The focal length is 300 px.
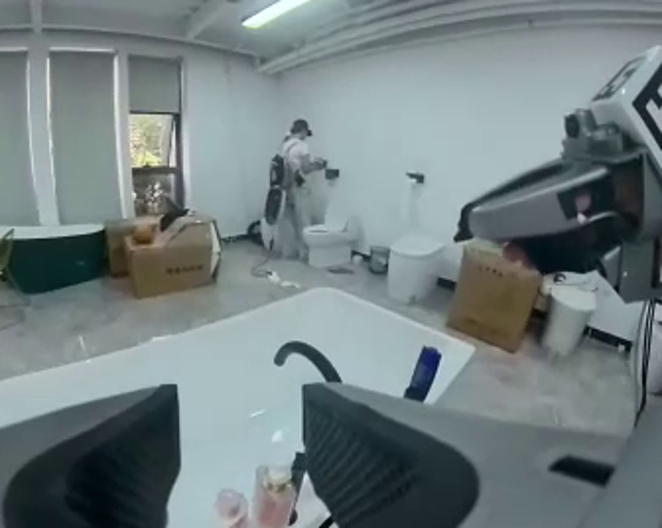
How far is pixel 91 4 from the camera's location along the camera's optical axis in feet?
5.659

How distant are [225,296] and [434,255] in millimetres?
1970

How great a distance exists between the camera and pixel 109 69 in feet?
8.031

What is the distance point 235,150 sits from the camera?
410.3cm

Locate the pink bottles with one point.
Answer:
(229, 525)

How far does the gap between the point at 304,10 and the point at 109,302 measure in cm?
385.9

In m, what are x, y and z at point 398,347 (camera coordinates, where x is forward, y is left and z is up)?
(1.281, -0.293, -0.351)

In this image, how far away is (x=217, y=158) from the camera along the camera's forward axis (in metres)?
3.908

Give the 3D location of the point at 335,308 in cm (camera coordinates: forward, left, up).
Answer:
(148.8, -2.7, -21.8)

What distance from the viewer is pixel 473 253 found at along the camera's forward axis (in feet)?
7.509

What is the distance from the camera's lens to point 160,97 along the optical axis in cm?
308.7

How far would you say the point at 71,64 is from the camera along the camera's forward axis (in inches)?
81.63

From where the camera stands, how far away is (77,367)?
0.698 meters

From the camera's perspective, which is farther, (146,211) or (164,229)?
(146,211)

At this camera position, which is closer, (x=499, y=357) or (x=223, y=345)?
(x=223, y=345)

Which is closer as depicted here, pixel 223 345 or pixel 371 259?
pixel 223 345

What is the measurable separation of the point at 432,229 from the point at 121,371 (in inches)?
124.91

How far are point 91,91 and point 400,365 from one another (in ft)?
13.198
